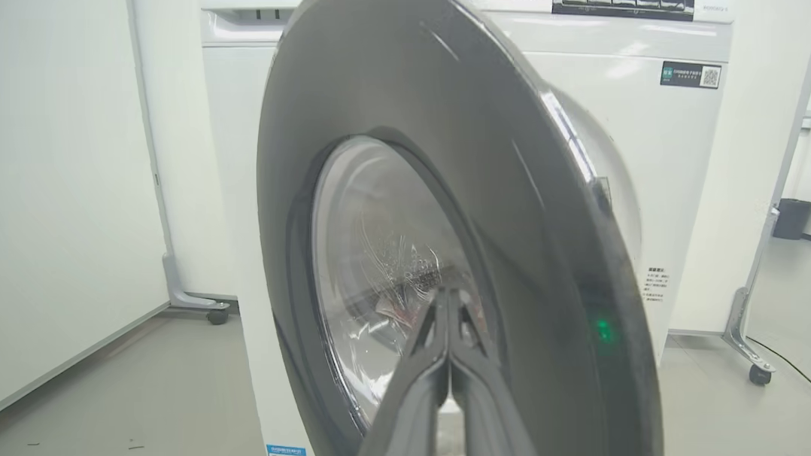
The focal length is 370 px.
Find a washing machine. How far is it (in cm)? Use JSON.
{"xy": [496, 122], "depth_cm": 10.2}
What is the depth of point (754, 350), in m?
1.10
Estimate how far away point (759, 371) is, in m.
0.94
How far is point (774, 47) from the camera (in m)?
0.87
